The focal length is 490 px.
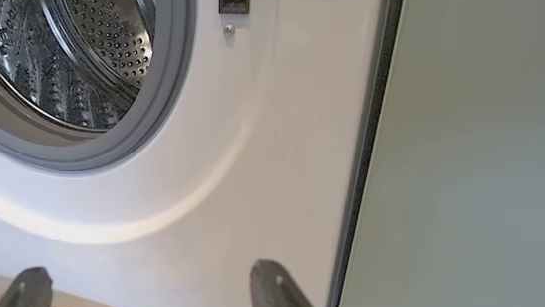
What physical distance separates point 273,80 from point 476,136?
5.36 inches

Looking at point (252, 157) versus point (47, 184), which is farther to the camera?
point (47, 184)

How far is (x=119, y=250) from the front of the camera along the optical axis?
0.491 m

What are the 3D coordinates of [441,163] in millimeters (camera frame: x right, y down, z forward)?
(112, 9, 370)

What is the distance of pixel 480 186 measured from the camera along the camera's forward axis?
37.2 centimetres

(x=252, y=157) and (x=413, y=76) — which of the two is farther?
(x=252, y=157)

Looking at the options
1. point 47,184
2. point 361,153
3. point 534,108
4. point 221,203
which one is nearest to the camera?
point 534,108

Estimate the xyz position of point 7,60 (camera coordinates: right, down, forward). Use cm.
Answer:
(-30.9, -11.4, 54.2)

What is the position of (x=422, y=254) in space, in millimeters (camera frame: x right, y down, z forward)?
(113, 79, 406)

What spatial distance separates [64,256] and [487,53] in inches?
17.43

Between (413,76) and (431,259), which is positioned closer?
(413,76)

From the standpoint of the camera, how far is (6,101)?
1.680 feet

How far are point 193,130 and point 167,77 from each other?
50mm

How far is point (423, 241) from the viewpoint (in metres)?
0.400

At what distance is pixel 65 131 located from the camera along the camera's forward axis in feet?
1.637

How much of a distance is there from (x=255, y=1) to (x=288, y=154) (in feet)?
0.373

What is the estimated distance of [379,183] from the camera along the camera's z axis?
388 mm

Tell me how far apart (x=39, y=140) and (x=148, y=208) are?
5.63 inches

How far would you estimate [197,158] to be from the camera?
0.433 metres

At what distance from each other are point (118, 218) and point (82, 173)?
60 millimetres

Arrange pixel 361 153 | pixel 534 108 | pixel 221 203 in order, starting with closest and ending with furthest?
1. pixel 534 108
2. pixel 361 153
3. pixel 221 203

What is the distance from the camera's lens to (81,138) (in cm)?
48.3

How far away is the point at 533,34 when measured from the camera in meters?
0.325
